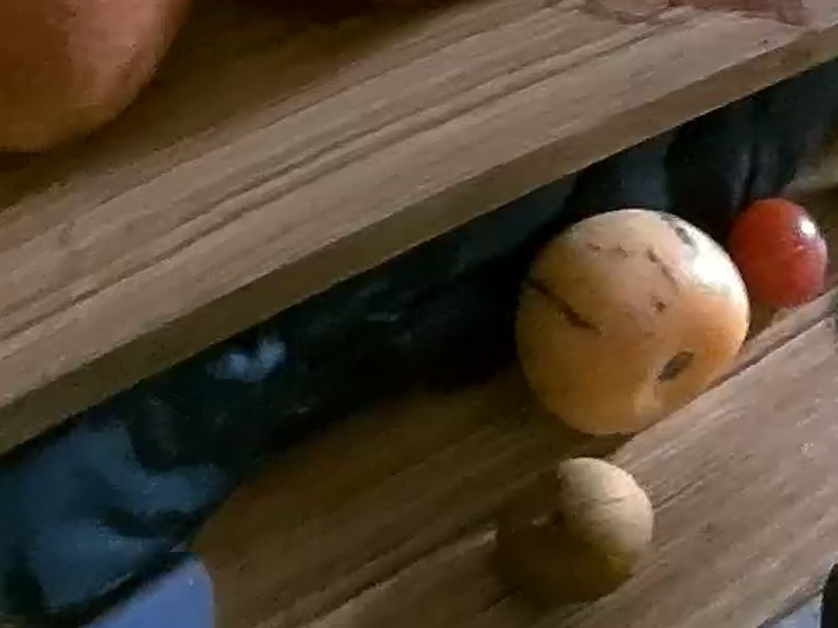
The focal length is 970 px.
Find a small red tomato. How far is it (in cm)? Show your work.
Pixel: (774, 243)
Opposite edges: (755, 202), (804, 301)
Span in the image = √((804 − 755)² + (301 − 202)²) = 110 px
Physical span ≈ 2.6 cm
Distance from the camera = focal length × physical span ÷ span in the image = 970 × 2.6 ÷ 110 = 22.9 cm
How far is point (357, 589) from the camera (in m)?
0.190
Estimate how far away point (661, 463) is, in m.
0.208
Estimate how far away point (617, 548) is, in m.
0.178
